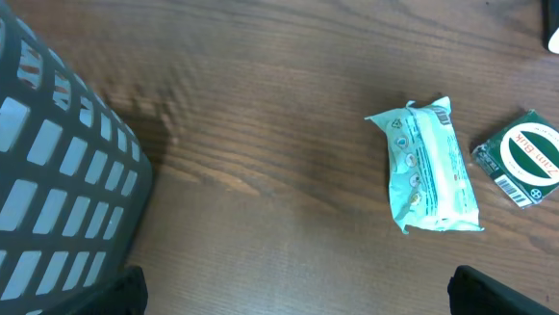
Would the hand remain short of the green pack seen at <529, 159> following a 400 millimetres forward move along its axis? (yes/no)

no

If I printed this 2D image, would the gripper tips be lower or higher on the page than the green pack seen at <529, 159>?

lower

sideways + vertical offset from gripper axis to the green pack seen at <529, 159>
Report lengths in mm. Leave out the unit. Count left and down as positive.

(-197, 31)

